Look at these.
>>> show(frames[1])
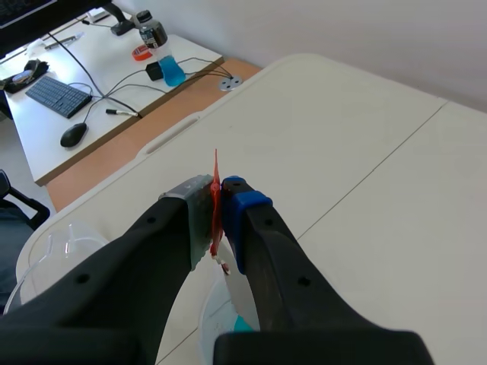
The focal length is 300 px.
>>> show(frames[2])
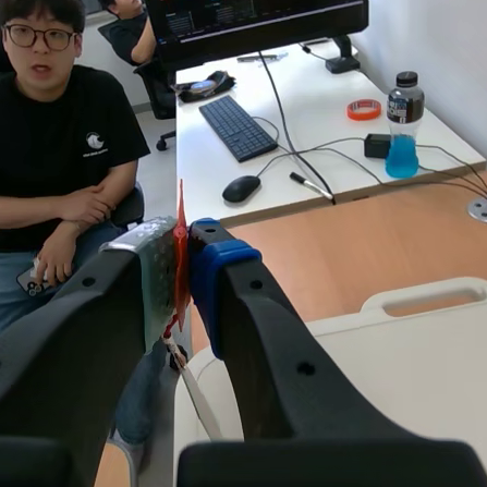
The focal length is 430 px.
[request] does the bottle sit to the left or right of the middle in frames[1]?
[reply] left
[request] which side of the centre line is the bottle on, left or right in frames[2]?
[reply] right
